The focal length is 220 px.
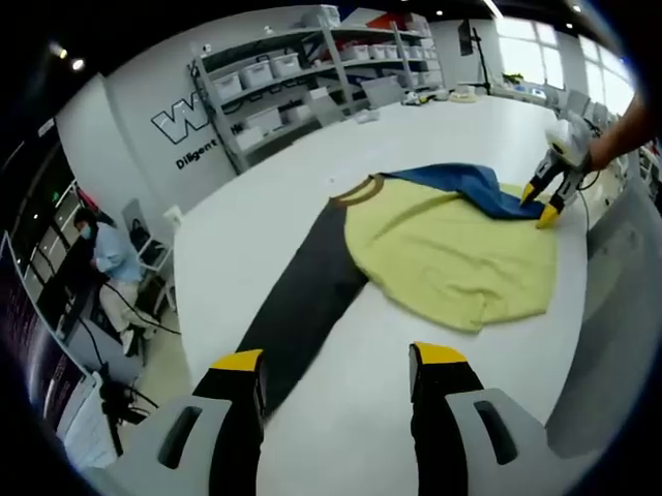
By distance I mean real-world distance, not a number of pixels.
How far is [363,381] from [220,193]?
888mm

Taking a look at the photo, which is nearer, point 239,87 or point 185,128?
point 239,87

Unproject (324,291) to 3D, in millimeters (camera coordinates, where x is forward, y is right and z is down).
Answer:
(294, -15, 61)

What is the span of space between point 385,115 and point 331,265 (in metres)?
1.083

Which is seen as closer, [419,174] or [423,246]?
[423,246]

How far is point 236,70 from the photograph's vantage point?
1778mm

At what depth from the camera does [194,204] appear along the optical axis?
2.142 m

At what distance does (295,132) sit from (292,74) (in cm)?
82.0

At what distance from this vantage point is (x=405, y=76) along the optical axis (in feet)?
8.990

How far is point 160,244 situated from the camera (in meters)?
1.471

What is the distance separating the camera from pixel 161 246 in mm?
1476

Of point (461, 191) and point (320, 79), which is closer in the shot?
point (461, 191)

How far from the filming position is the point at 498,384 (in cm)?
13.9

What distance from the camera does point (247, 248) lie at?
0.440 m

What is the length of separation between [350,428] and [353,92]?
11.279 feet

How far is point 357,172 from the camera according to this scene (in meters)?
0.549

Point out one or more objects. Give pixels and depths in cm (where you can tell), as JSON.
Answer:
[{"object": "long dark grey strip", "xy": [300, 300], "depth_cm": 29.9}, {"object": "yellow garment", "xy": [455, 252], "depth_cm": 27.4}, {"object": "blue sleeve", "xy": [471, 187], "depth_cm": 32.4}, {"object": "white table", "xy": [248, 248], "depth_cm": 43.9}, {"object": "person", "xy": [103, 252]}]

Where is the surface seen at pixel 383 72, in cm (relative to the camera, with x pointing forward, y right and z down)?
(297.5, 86.5, -314.5)
